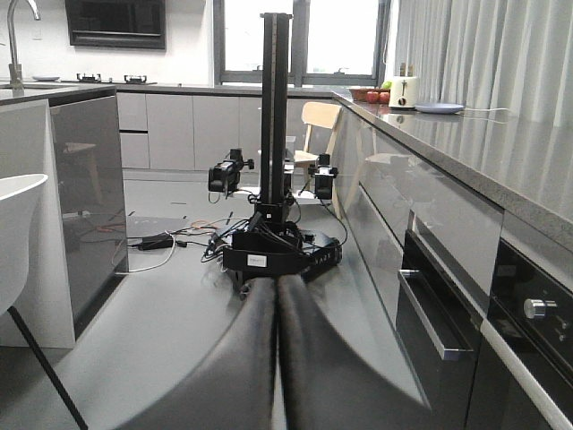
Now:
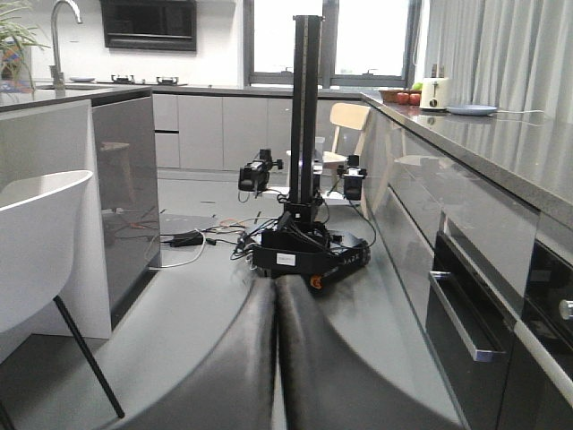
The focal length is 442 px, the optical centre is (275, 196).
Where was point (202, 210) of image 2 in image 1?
[172, 212]
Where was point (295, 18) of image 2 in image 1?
[263, 16]
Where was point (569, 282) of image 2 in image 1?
[533, 278]
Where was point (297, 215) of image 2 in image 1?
[268, 215]
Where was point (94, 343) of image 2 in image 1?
[56, 354]
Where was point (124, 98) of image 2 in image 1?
[86, 97]
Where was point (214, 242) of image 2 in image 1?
[185, 244]
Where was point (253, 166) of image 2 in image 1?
[223, 166]
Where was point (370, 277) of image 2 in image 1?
[342, 276]
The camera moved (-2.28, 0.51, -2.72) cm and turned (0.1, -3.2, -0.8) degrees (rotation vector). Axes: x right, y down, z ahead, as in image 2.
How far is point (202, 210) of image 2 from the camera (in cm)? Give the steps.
Match in image 1: (172, 212)
Lens distortion: small
With the camera's turn undone = (172, 212) rotated by (-0.1, 3.2, 0.8) degrees = (197, 211)
Parallax in x = 197 - 202 = -5 px, too small to triangulate
Estimated depth ~ 331.8 cm
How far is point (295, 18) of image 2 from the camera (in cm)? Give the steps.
Match in image 1: (263, 16)
Lens distortion: small
With the camera's turn undone = (263, 16) rotated by (-0.1, 3.2, 0.8) degrees = (290, 17)
Parallax in x = 290 - 295 = -5 px, too small to triangulate
Estimated depth ~ 195.8 cm
